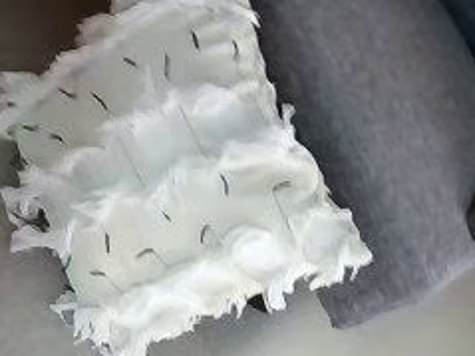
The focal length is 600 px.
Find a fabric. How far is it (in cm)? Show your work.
Position in the image: (173, 193)
Opposite edges: (88, 21), (220, 315)
Apparent span = √((220 - 88)² + (315 - 21)²) = 322 px
True span ≈ 37.0 cm
Distance = focal length × true span / apparent span = 600 × 37.0 / 322 = 68.9 cm
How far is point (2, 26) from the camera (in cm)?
87.0
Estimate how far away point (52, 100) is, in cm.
70.9
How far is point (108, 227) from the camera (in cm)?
68.2
